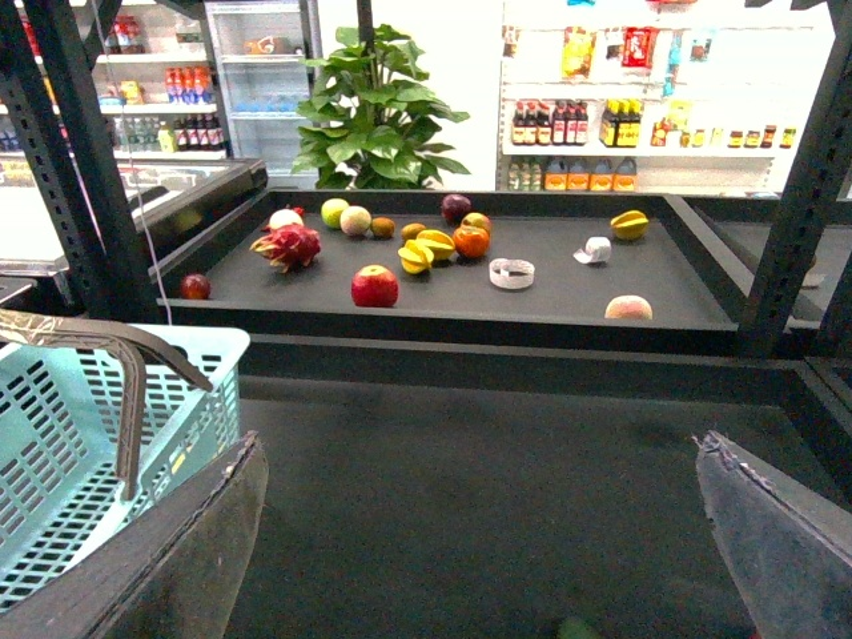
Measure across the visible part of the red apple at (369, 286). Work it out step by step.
Real size ≈ 8.9 cm
Endpoints: (352, 286), (397, 286)
Apparent size = 397 - 352 = 45 px
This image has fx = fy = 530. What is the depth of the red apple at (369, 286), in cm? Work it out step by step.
Distance = focal length · real size / apparent size = 530 · 8.9 / 45 = 104.8 cm
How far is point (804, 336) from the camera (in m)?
0.84
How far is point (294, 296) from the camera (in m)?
1.13
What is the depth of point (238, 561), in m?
0.09
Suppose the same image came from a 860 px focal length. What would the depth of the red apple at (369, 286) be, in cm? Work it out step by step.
Distance = focal length · real size / apparent size = 860 · 8.9 / 45 = 170.1 cm
